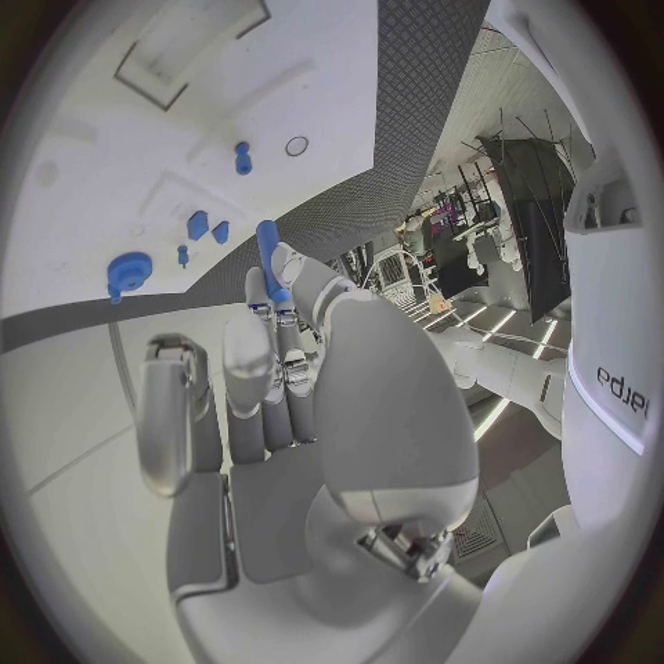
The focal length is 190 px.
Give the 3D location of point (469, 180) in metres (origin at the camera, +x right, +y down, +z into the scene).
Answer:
(1.801, -1.512, 1.631)

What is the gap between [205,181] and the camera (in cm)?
12.7

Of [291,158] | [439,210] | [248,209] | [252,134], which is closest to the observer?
[252,134]

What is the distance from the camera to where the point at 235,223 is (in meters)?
0.208

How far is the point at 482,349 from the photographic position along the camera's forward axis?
0.330 m

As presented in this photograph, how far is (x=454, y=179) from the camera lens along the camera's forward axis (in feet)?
5.165

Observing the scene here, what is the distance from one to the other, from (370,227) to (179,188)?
1.366 ft

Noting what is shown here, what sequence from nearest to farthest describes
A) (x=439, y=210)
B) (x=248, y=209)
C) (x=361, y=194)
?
(x=248, y=209)
(x=361, y=194)
(x=439, y=210)

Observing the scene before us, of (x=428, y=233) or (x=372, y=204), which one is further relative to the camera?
(x=428, y=233)

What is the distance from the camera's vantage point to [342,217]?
34.1 cm

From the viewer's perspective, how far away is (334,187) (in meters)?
0.240

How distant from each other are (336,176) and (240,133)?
0.137 metres

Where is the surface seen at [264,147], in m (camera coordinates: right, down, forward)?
(-0.053, -0.127, 0.126)

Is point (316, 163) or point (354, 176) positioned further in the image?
point (354, 176)

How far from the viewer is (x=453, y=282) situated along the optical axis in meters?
2.455

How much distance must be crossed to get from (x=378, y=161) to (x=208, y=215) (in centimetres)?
22.2

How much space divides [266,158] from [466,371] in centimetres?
46.1

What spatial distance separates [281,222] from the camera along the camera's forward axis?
0.275 m

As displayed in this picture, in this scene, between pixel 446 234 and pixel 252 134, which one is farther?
pixel 446 234

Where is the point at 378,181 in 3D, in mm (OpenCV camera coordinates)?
(84, -192, 258)

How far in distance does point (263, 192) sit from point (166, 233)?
11.7cm

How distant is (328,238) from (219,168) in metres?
0.316

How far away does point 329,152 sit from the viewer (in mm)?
163
